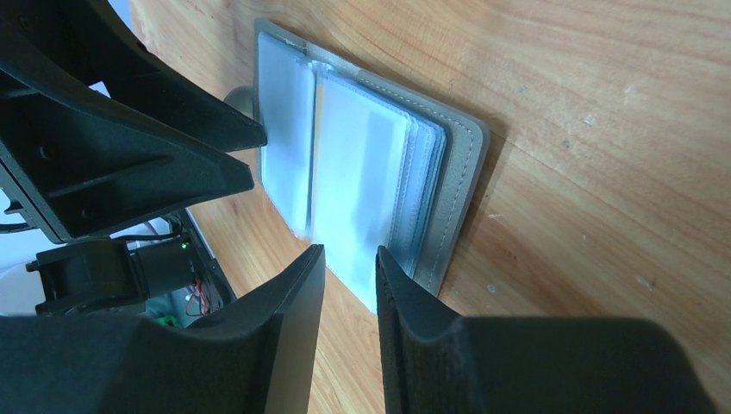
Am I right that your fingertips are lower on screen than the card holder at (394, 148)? yes
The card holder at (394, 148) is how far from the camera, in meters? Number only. 0.132
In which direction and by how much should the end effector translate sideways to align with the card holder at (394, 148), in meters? right 0.017
